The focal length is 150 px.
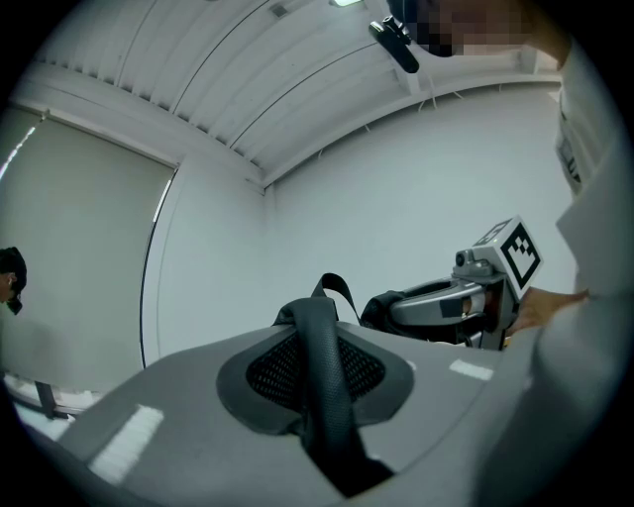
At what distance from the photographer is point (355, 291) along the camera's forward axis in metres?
1.070

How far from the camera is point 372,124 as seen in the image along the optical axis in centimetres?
131.6

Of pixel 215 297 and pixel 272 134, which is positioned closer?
pixel 215 297

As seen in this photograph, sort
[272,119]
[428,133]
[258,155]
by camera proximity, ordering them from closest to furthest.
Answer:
1. [428,133]
2. [272,119]
3. [258,155]

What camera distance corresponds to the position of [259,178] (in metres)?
1.835

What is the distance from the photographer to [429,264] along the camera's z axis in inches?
33.16

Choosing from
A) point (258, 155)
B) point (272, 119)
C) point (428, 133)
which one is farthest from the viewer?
point (258, 155)

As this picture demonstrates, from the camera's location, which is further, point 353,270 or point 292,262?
point 292,262

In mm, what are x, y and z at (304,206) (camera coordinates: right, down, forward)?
(-109, -487, 1553)

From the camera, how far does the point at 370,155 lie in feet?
4.141

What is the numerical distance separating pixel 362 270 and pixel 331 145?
4.999 feet

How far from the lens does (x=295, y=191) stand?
5.557ft

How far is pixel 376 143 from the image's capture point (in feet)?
4.107

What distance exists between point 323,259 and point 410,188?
3.039 feet

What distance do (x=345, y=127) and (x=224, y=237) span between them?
65.25 inches

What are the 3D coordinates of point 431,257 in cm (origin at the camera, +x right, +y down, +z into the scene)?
(77.0, 3.9, 84.4)

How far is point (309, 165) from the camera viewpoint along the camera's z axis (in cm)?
168.9

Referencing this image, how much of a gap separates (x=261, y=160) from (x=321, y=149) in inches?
32.29

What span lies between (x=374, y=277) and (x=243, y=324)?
1.174 meters

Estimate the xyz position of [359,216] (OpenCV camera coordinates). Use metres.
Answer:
(0.367, -0.297, 1.197)

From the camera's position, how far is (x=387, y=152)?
46.18 inches

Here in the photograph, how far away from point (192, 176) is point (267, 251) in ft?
3.708

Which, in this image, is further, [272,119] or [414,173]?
[272,119]
